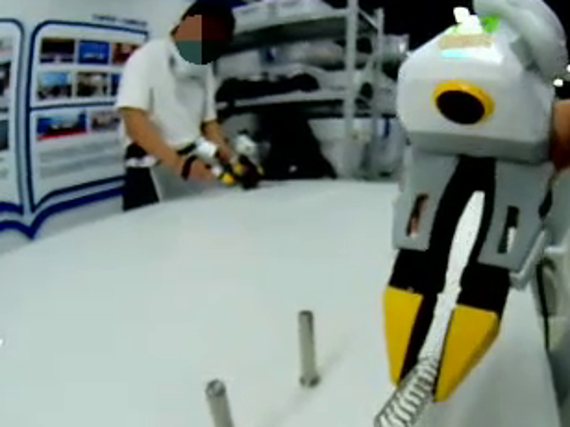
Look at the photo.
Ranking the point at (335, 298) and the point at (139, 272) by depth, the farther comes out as the point at (139, 272).
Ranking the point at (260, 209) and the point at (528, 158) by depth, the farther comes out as the point at (260, 209).
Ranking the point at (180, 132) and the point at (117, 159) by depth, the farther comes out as the point at (117, 159).
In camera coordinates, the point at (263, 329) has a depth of 14.9 inches.
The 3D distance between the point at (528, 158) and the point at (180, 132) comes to 52.6 inches.
